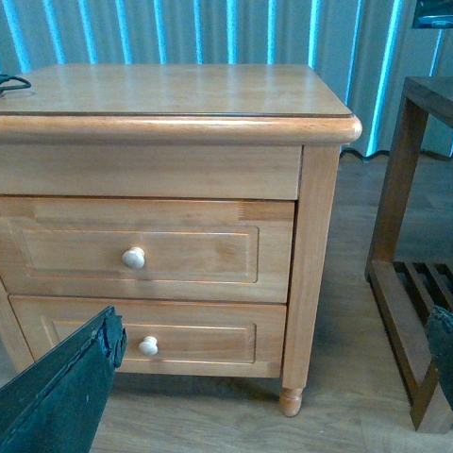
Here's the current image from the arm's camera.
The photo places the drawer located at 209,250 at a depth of 44.3 cm.
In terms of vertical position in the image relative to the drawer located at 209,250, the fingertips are further down.
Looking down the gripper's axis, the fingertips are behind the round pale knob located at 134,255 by 28.4 cm.
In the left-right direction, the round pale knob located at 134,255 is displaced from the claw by 12.4 cm to the left.
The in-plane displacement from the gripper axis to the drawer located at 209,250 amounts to 3.8 cm to the left and 17.2 cm down.
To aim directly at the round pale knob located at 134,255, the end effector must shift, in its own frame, down.
